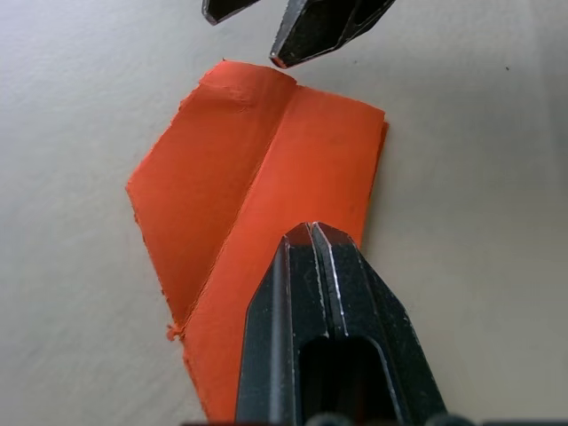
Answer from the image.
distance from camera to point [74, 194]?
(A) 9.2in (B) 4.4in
B
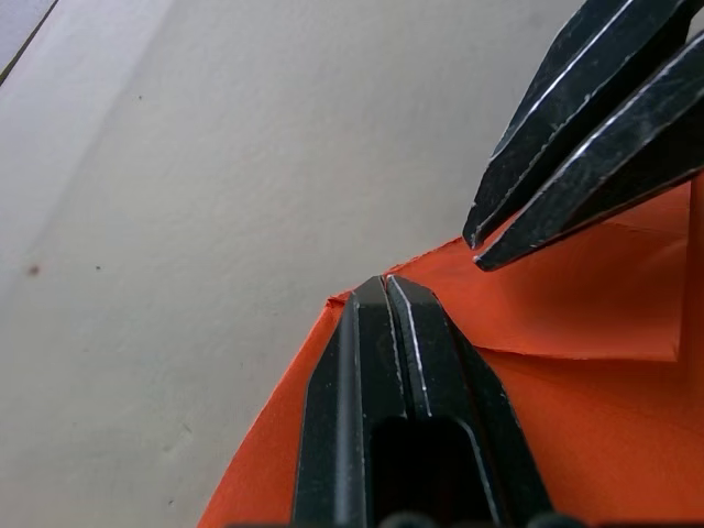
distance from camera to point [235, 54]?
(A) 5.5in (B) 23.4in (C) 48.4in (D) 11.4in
A
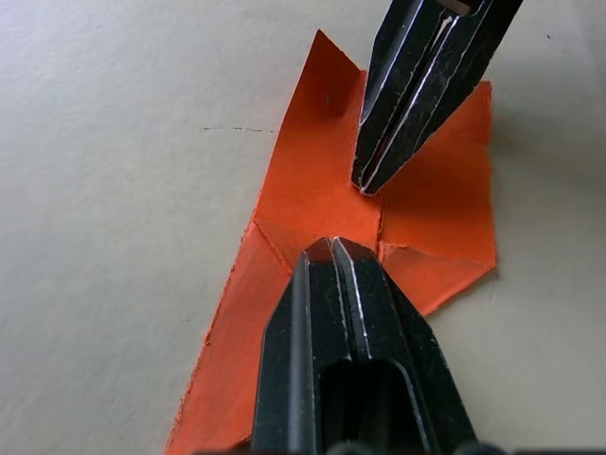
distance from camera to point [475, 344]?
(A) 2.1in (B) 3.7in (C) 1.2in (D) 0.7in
B
